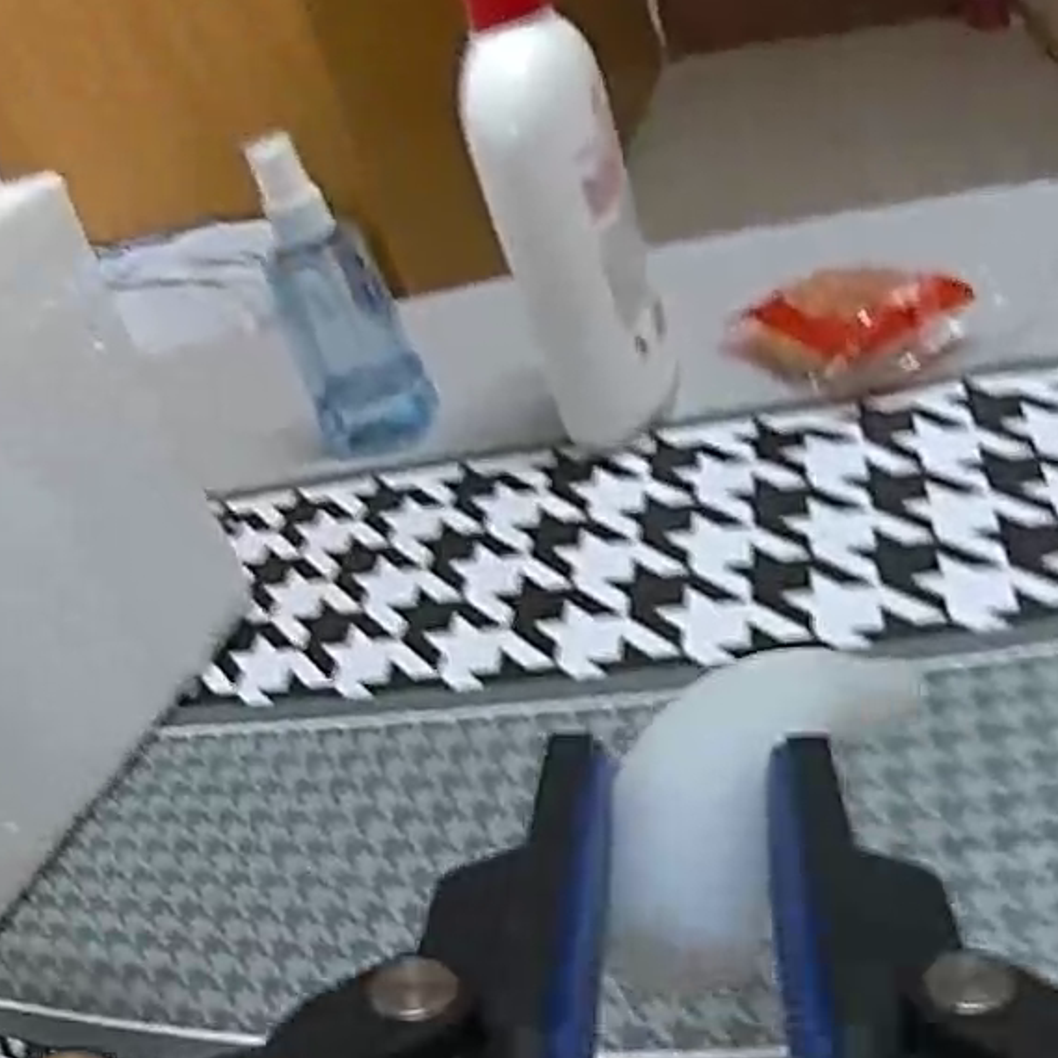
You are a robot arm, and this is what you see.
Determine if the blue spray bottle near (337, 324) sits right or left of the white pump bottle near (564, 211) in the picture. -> left
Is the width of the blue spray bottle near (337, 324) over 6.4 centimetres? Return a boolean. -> false
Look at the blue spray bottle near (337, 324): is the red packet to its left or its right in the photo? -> right
